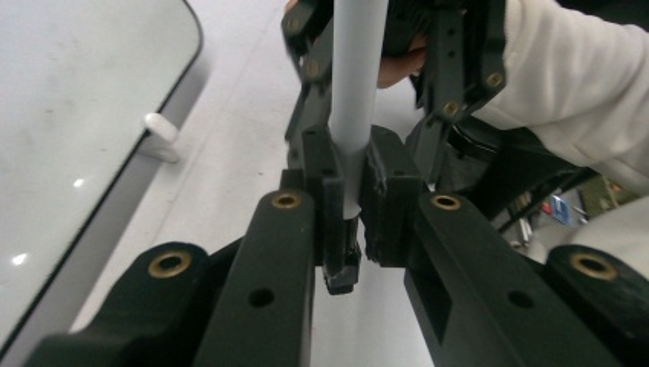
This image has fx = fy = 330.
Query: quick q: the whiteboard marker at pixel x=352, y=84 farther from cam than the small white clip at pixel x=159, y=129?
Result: no
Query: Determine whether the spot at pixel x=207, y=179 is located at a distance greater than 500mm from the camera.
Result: no
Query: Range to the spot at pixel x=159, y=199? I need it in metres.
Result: 0.216m
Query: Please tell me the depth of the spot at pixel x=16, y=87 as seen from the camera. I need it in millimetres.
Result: 152mm
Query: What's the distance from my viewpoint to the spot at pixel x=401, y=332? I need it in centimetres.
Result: 22.0cm
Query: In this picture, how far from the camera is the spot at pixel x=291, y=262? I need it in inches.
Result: 2.4in
